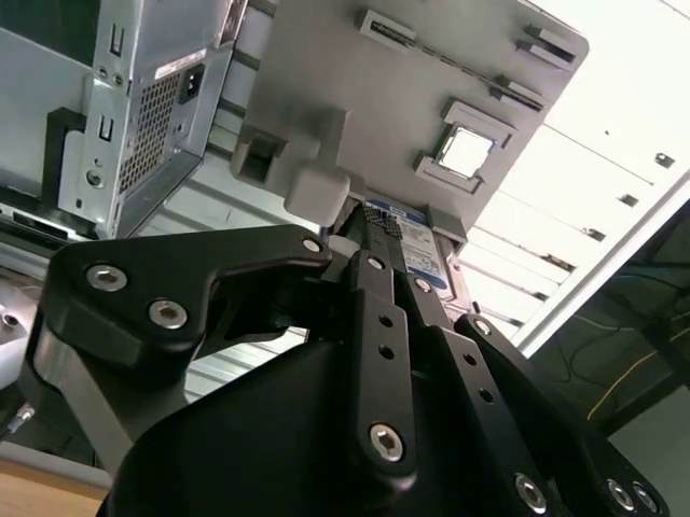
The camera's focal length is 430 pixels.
Prompt: Is the spot at pixel (604,492) nearer the camera than the spot at pixel (666,452), or is it the reverse?
Response: the spot at pixel (604,492)

Prompt: Tell me the distance between the camera and the spot at pixel (493,497). Answer in cm.
Response: 6.4 centimeters

Prompt: Quick check: how far is the spot at pixel (493,497) from the spot at pixel (229,77) (cm)?
Response: 34.1 centimeters

Prompt: The spot at pixel (63,147) is how far from the camera (cm)?
Response: 19.2 centimeters

Prompt: Estimate the distance from the camera to the spot at pixel (193,324). Answer in cm.
Response: 7.2 centimeters

Prompt: Depth of the spot at pixel (660,189) from the viewer (cm)?
Response: 36.8 centimeters

Prompt: The spot at pixel (229,77): less than 20 centimeters from camera? Yes or no?
Response: no

